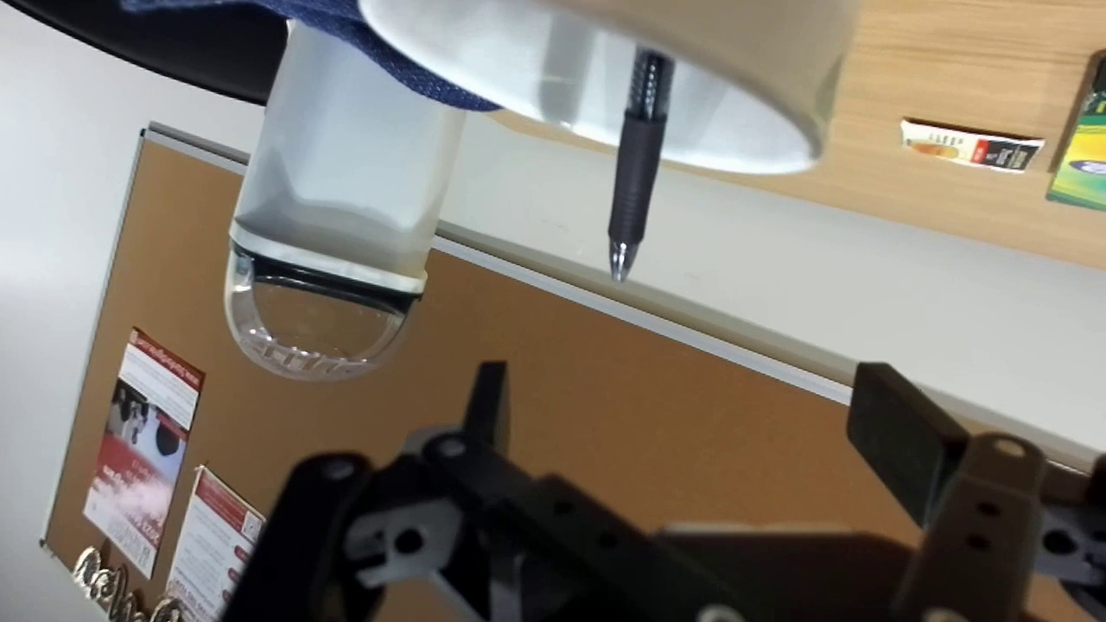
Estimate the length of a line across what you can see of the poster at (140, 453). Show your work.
True size ≈ 42.0 cm
Edges: (116, 545), (168, 351)
Size in the image = √((168 - 116)² + (545 - 351)²) = 201 px
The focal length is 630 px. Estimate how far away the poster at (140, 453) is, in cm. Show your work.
Depth = focal length × true size / size in the image = 630 × 42.0 / 201 = 131.6 cm
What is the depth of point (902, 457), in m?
0.14
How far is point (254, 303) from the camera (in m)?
0.40
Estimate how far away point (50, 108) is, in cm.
150.9
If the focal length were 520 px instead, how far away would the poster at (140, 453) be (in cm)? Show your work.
Depth = focal length × true size / size in the image = 520 × 42.0 / 201 = 108.7 cm
